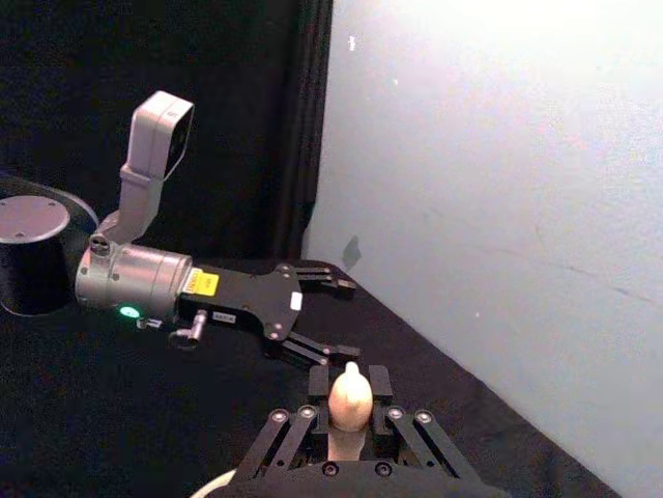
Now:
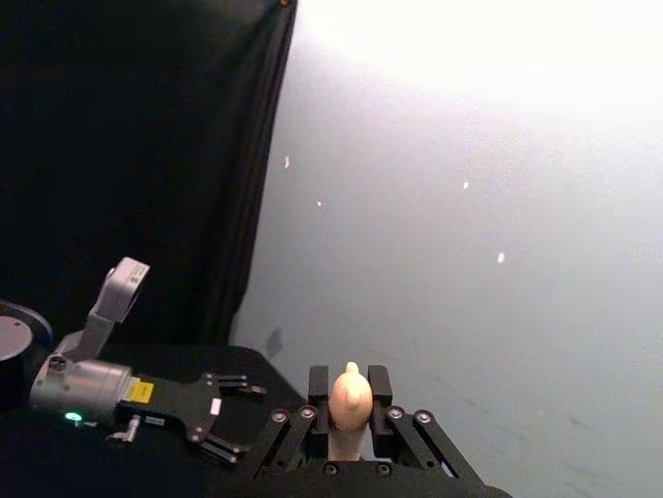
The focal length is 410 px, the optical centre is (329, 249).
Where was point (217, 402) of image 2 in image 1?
[297, 296]
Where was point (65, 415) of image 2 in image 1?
[120, 310]
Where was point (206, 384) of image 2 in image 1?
[283, 276]
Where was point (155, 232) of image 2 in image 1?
[213, 142]
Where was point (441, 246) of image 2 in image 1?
[578, 92]
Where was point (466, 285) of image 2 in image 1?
[622, 138]
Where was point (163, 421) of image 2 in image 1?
[234, 318]
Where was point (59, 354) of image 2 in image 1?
[99, 233]
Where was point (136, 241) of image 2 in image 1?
[194, 152]
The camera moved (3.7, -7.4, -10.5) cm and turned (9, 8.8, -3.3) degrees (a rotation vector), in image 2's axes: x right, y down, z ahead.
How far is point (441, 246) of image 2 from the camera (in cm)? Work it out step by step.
Same point in image 1: (578, 92)
Lens distortion: small
Corrected for the turn = (578, 92) rotated by (-9, -8.8, 3.3) degrees = (496, 182)
Shift in y = 182 - 246 = -64 px
Pixels from centre = 182 - 249 = -67 px
Depth = (focal length * move down - pixels from centre * move ahead) / shift = (410 * (-7.4) - (-67) * (-10.5)) / (-64) = (-3034 - 703.5) / (-64) = -3737.5 / (-64) = 58.4 cm
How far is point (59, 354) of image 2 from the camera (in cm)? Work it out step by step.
Same point in image 1: (99, 233)
Lens distortion: small
Corrected for the turn = (99, 233) rotated by (-9, -8.8, 3.3) degrees = (6, 283)
Shift in y = 283 - 354 = -71 px
Pixels from centre = 283 - 249 = 34 px
Depth = (focal length * move down - pixels from centre * move ahead) / shift = (410 * (-7.4) - 34 * (-10.5)) / (-71) = (-3034 - (-357)) / (-71) = -2677 / (-71) = 37.7 cm
